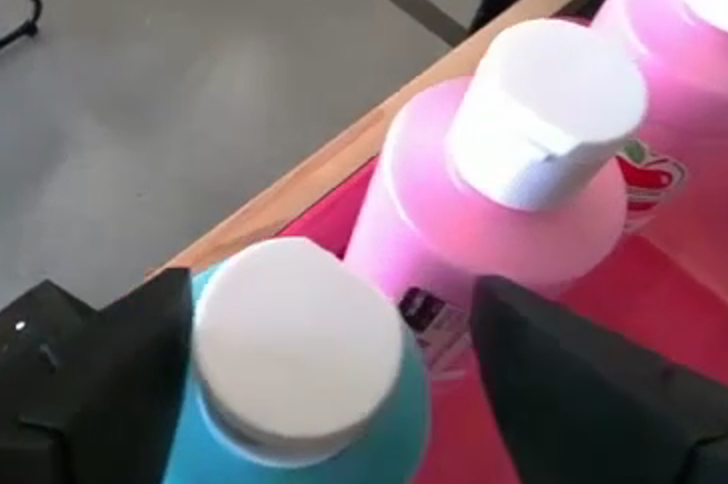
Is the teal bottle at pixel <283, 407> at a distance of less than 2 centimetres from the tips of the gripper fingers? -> No.
